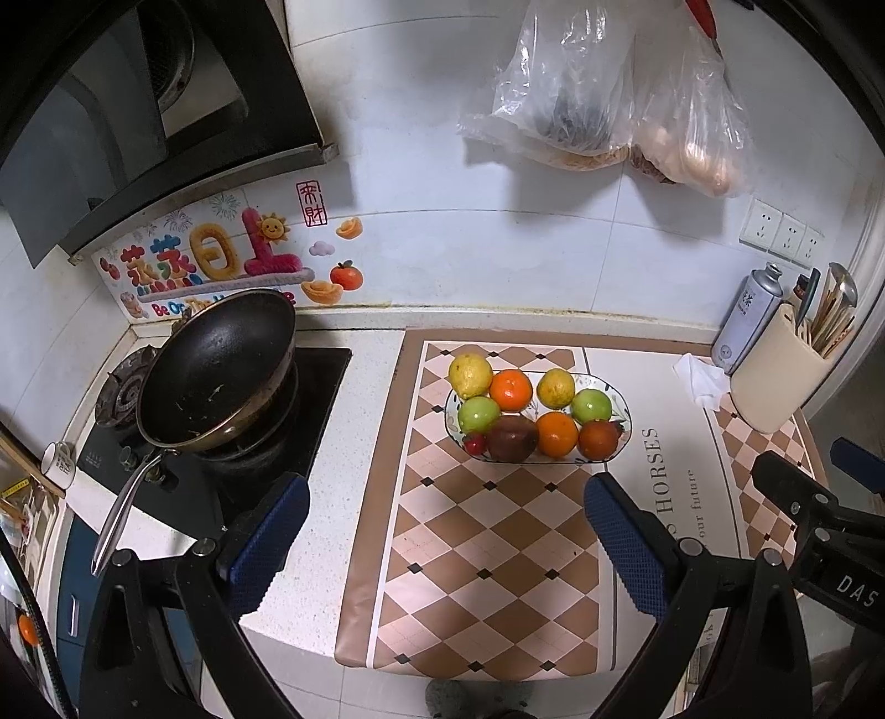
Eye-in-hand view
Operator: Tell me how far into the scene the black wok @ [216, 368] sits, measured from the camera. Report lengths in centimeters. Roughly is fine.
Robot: Roughly 50 centimeters.
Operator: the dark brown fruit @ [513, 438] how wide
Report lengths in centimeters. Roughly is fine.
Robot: My estimate is 6 centimeters.
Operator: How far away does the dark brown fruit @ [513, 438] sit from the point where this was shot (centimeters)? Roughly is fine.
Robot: Maybe 39 centimeters.
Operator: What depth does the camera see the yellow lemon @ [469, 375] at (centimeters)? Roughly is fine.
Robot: The yellow lemon @ [469, 375] sits about 45 centimeters away.
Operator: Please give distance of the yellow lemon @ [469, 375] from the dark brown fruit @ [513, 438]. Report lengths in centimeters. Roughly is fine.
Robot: Approximately 11 centimeters.
